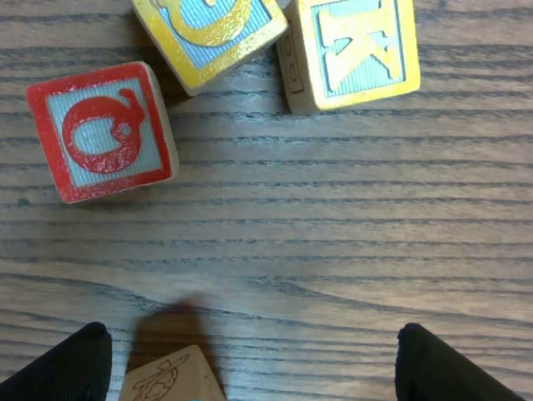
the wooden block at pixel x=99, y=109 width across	0.031 m
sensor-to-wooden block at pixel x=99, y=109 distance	0.095 m
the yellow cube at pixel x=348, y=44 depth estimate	0.099 m
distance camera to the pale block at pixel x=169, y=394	0.121 m
